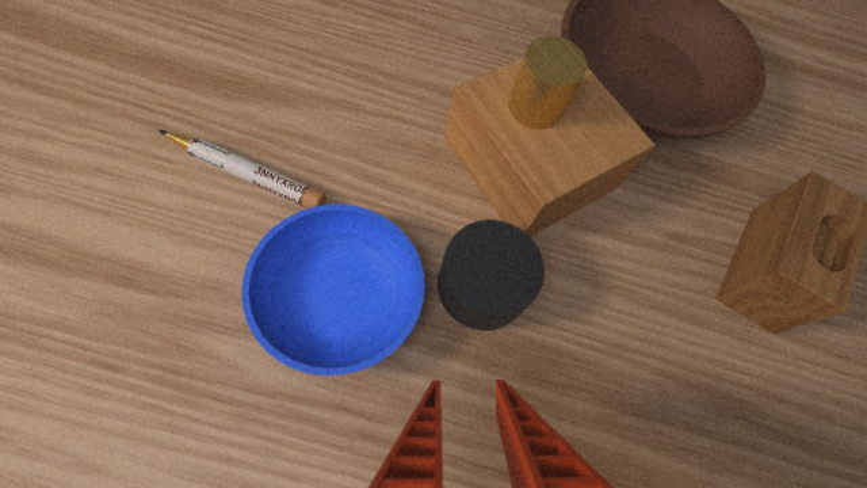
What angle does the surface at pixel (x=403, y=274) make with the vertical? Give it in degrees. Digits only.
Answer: 39
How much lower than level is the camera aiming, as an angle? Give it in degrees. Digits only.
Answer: 66
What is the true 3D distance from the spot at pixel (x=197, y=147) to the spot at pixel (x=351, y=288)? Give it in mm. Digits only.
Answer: 108
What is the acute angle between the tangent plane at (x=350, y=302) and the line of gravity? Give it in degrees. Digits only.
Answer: 90
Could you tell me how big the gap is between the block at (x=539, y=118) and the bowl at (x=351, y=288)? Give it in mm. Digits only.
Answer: 54
